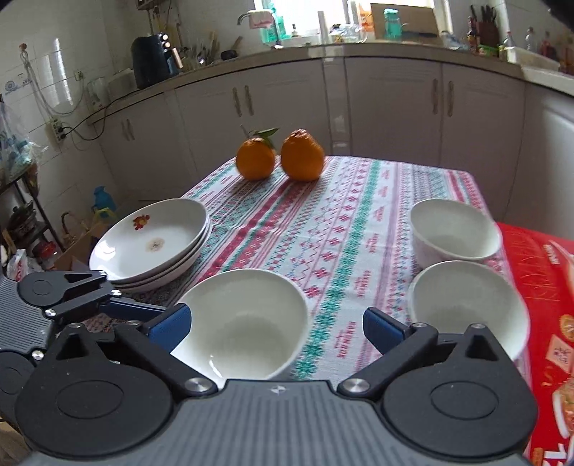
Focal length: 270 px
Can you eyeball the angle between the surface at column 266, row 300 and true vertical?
26 degrees.
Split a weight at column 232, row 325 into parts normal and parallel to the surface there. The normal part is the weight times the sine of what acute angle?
51 degrees.
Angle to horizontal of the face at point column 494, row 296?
55 degrees.
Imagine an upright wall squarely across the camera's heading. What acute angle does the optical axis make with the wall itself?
55 degrees.
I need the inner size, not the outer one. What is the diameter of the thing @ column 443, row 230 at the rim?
10.2 centimetres.
